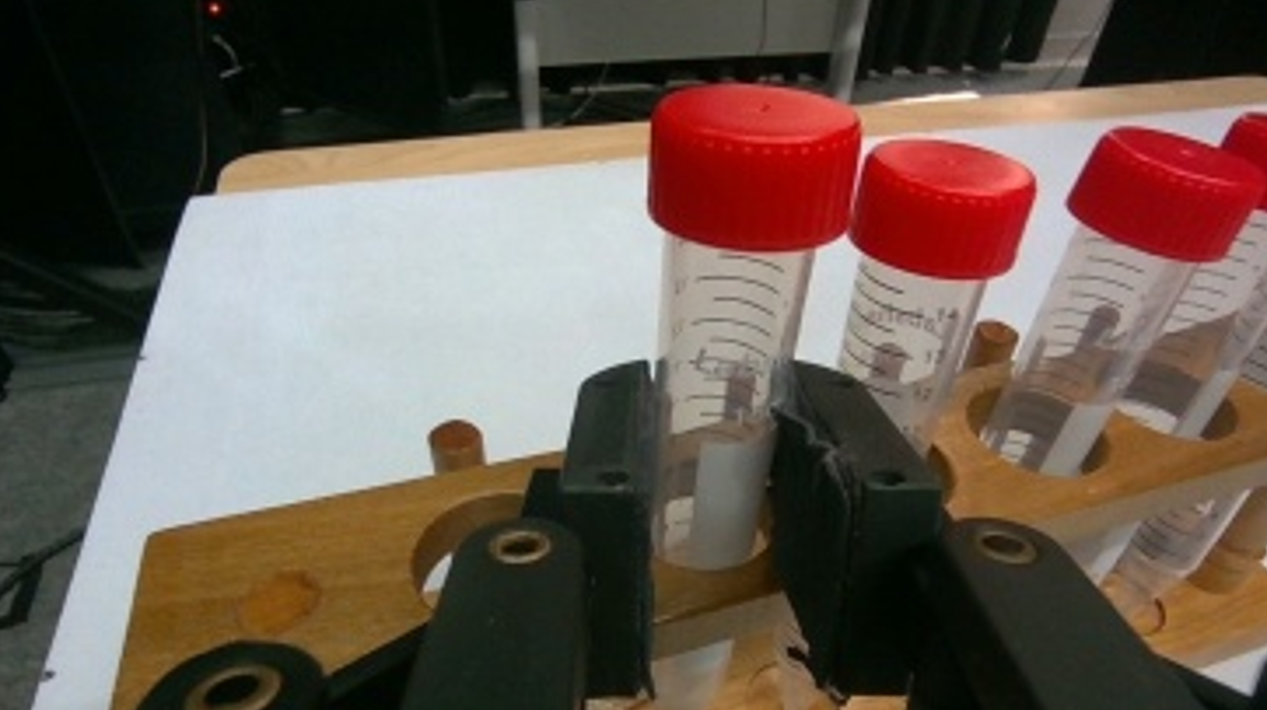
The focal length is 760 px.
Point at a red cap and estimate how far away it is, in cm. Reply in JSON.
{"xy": [754, 148], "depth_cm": 6.6}
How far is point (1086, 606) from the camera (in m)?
0.063
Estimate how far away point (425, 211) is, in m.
0.352
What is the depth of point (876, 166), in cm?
9.5
